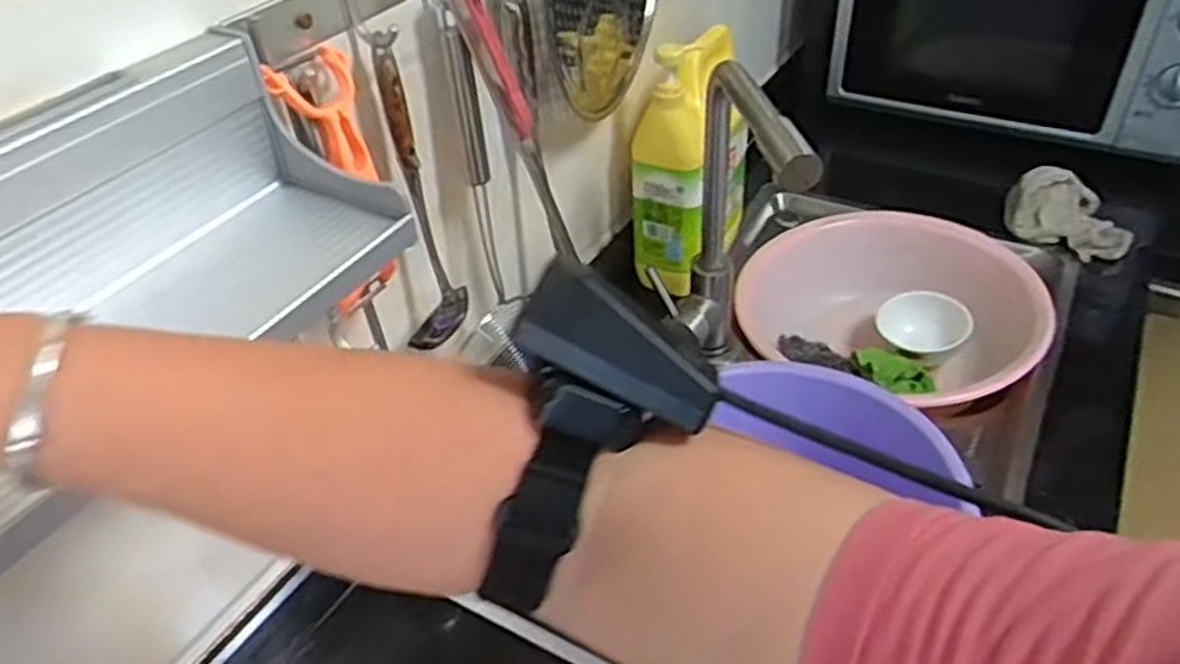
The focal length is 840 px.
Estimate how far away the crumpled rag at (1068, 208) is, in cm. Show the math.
Edges: (1006, 194), (1134, 239)
Physical size ≈ 16.4 cm
Size in pixels = √((1134 − 1006)² + (239 − 194)²) = 136 px
Depth = focal length × physical size ÷ size in pixels = 840 × 16.4 ÷ 136 = 101.3 cm
